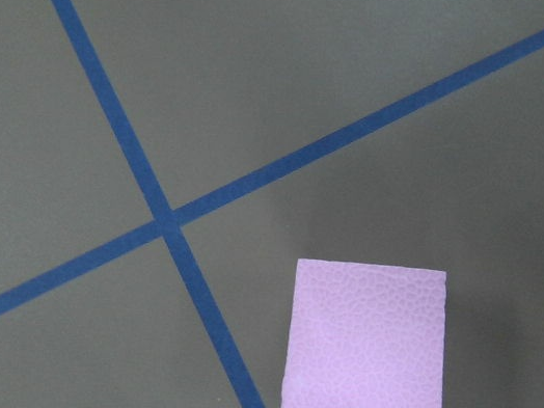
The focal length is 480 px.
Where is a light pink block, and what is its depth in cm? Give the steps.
Location: (365, 333)
Edge pixels: (290, 338), (443, 351)
Apparent span = sqrt((443 - 290)^2 + (351 - 338)^2) = 154 px
True span: about 5.8 cm
Depth = focal length * true span / apparent span = 480 * 5.8 / 154 = 18.1 cm
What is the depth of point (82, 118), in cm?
26.8
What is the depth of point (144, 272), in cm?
25.3
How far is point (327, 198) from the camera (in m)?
0.264
